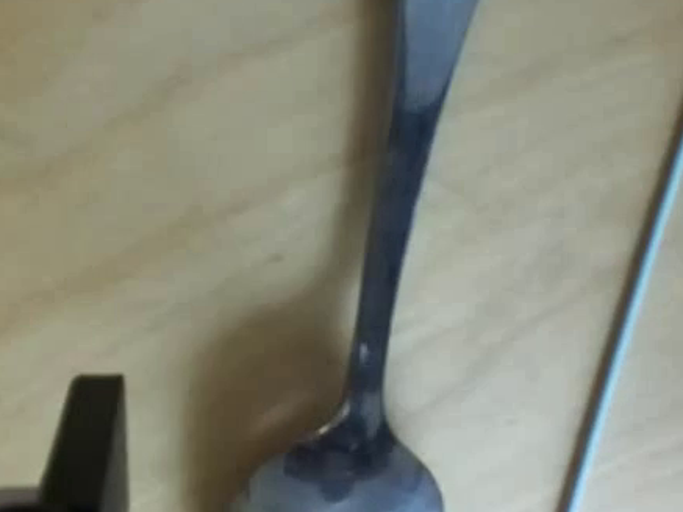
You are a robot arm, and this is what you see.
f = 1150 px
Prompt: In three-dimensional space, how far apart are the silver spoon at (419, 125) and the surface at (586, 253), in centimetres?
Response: 4.1

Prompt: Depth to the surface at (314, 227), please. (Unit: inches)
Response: 8.3

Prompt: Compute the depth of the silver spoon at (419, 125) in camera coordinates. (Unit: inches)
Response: 8.1

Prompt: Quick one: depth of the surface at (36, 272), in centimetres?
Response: 20.5

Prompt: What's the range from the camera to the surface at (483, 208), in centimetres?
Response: 21.4

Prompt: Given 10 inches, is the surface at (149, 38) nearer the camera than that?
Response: Yes

